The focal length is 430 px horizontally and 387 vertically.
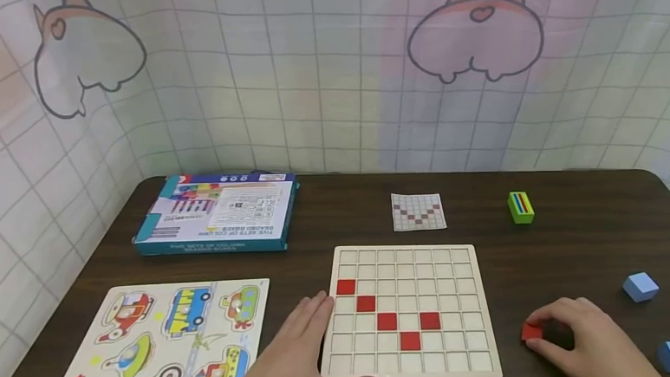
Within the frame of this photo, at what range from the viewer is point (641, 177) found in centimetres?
80.3

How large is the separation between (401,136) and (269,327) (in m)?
0.411

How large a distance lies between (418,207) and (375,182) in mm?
111

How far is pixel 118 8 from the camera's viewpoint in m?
0.638

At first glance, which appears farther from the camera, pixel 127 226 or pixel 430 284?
pixel 127 226

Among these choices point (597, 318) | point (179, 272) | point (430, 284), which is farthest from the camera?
point (179, 272)

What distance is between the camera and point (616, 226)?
700mm

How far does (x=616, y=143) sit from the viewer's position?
30.66 inches

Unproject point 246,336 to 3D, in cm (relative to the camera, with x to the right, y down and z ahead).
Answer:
(-11.4, 21.4, 61.7)

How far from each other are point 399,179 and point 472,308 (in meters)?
0.319

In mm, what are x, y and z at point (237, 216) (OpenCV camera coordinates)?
(-157, 49, 745)

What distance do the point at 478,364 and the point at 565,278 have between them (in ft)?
0.659

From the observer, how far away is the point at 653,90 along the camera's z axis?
0.681 metres

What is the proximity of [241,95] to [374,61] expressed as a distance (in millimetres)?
242

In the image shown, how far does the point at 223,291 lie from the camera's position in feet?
2.197

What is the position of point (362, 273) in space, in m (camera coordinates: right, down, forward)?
(0.042, 0.142, 0.672)

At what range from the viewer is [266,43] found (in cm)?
66.7

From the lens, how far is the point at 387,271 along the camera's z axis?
670 millimetres

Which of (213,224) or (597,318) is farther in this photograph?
(213,224)

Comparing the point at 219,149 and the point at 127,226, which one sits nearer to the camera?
the point at 127,226

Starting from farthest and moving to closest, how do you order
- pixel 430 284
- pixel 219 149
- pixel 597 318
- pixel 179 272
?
pixel 219 149 > pixel 179 272 > pixel 430 284 > pixel 597 318

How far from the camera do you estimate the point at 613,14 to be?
0.574m

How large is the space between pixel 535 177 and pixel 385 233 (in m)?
0.349
